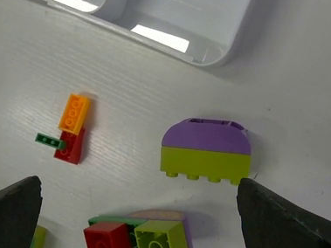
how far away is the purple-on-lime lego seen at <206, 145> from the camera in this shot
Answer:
Approx. 244 millimeters
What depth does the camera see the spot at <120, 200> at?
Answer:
Approx. 299 millimeters
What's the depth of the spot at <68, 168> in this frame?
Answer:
Approx. 308 millimeters
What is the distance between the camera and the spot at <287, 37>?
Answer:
Approx. 255 millimeters
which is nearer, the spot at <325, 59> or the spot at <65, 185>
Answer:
The spot at <325, 59>
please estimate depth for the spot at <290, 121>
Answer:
Approx. 260 millimeters
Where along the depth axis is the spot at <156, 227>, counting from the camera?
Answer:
Approx. 244 millimeters
